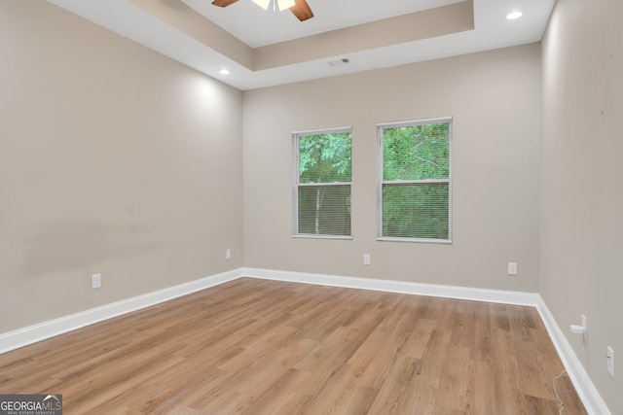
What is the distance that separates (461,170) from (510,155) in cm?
50

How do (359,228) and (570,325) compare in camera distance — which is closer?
(570,325)

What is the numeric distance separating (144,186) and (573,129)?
12.3 ft

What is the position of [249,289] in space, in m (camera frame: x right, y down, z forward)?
(-0.78, 1.03, 4.37)

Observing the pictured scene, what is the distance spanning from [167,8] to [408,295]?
3.85 m

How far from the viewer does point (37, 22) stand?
271 centimetres

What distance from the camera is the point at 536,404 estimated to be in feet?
6.08

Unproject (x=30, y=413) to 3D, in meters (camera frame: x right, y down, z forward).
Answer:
(-1.49, 1.09, 1.84)

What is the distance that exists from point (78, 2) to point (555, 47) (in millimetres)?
3873

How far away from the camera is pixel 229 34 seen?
12.9ft

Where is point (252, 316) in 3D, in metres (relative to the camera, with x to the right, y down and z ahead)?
(-0.57, 1.05, 3.33)

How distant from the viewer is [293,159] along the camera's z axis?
4.83 metres

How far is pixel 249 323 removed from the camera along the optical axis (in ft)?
10.3

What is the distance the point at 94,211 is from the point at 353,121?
3033 mm

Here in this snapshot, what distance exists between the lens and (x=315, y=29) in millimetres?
3869

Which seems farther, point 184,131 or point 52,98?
point 184,131

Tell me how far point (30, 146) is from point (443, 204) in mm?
3976

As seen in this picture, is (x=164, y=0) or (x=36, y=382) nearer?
(x=36, y=382)

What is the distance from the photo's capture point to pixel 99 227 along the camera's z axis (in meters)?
3.20

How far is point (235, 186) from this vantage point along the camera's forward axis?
16.3 ft

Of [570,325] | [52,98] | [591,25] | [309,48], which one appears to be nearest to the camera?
[591,25]

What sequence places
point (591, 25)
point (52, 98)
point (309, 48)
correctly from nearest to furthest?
point (591, 25) → point (52, 98) → point (309, 48)

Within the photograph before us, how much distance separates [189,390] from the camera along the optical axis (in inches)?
79.1
